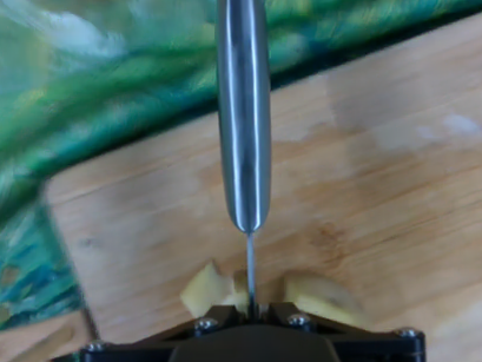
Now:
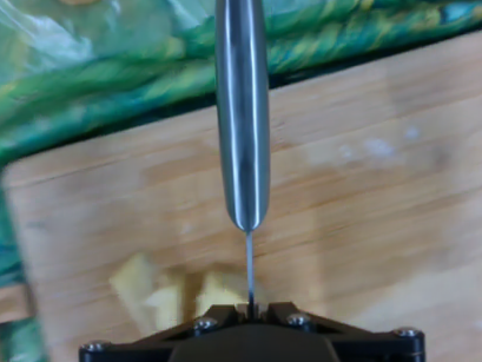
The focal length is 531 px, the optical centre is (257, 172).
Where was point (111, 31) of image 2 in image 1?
[138, 22]
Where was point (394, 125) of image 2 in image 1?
[473, 95]
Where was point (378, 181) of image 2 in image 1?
[461, 160]
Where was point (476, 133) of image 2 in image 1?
out of view
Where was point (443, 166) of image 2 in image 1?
out of view
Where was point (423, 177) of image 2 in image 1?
out of view
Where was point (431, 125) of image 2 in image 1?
out of view
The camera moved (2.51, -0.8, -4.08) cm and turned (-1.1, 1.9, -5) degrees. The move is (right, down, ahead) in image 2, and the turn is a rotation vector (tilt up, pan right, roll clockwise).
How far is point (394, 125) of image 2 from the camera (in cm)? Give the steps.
Match in image 1: (473, 95)
Lens distortion: small
With the camera's turn undone = (473, 95) rotated by (1.1, -1.9, 5) degrees = (460, 104)
Parallax in x = 460 - 394 = 66 px
Pixels from centre = 460 - 257 = 203 px
Depth = (focal length * move right - pixels from centre * move ahead) / parallax = (531 * 2.51 - 203 * (-4.08)) / 66 = (1332.81 - (-828.24)) / 66 = 2161.05 / 66 = 32.7 cm
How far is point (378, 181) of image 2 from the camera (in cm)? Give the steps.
Match in image 1: (461, 160)
Lens distortion: small
With the camera's turn undone = (461, 160) rotated by (1.1, -1.9, 5) degrees = (442, 167)
Parallax in x = 442 - 378 = 64 px
Pixels from centre = 442 - 257 = 185 px
Depth = (focal length * move right - pixels from centre * move ahead) / parallax = (531 * 2.51 - 185 * (-4.08)) / 64 = (1332.81 - (-754.8)) / 64 = 2087.61 / 64 = 32.6 cm
